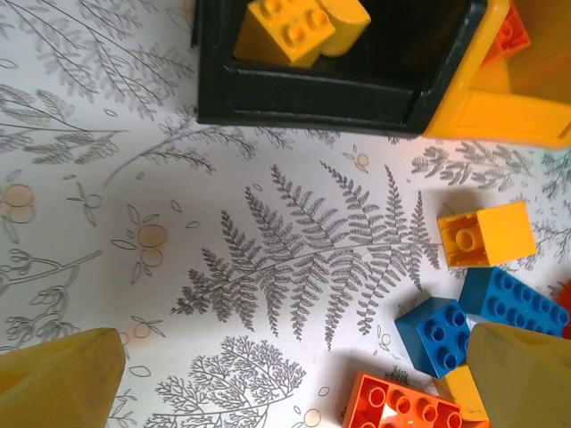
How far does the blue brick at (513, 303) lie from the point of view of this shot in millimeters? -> 205 millimetres
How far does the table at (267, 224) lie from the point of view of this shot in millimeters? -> 184 millimetres
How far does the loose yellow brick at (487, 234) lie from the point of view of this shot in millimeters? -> 191 millimetres
